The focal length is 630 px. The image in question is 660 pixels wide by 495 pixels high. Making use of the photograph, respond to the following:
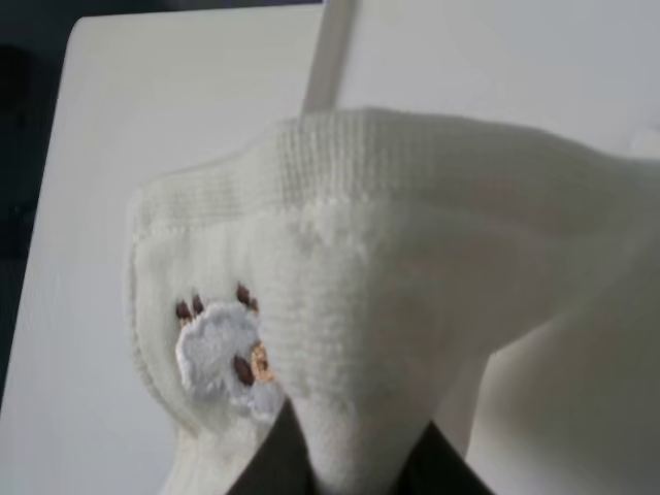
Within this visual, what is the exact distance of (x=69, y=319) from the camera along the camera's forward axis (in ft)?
1.730

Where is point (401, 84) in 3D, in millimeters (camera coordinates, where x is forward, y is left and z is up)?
(293, -32, 77)

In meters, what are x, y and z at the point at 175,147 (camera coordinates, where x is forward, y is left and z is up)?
(0.426, 0.106, 0.068)

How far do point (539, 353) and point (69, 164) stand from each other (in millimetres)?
459

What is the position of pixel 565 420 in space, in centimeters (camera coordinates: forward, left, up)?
(21.8, -8.0, -5.9)

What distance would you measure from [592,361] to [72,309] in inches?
17.15

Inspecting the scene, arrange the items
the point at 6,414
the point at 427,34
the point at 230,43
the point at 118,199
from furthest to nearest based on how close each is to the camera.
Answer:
1. the point at 6,414
2. the point at 118,199
3. the point at 230,43
4. the point at 427,34

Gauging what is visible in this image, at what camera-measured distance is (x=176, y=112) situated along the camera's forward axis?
428 mm

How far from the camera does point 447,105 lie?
27.6 cm

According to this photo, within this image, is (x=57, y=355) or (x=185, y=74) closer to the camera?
(x=185, y=74)

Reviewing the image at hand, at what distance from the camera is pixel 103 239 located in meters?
0.494

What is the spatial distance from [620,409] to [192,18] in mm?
352

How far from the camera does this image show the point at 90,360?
19.45 inches

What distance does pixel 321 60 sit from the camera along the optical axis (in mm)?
331

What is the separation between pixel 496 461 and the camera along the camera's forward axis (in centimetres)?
23.4

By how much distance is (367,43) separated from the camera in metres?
0.310

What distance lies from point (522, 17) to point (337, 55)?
4.06 inches

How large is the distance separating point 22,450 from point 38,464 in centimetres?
4.2

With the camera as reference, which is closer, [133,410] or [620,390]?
[620,390]

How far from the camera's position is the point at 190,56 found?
42.1cm

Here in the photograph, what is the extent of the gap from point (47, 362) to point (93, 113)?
0.716 feet

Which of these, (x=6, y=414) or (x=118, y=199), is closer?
(x=118, y=199)

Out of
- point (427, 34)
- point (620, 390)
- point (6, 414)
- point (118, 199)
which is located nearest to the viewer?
point (620, 390)
